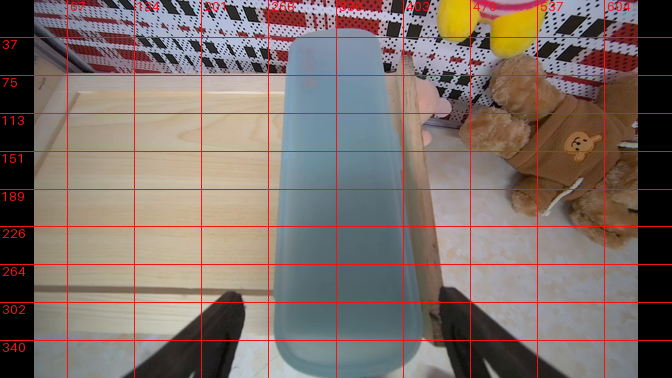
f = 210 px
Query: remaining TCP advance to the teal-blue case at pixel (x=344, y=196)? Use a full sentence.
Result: Along where the gripper points, the separation between its tips and the teal-blue case at pixel (x=344, y=196) is 54 mm.
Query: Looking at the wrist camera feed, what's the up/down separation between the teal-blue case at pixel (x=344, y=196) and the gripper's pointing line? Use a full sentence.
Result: Relative to where the jaws point in the wrist view, the teal-blue case at pixel (x=344, y=196) is 23 mm up.
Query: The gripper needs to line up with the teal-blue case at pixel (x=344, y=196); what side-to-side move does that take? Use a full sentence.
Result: Compared with the fingertips, the teal-blue case at pixel (x=344, y=196) sits off to the side by 4 mm to the right.
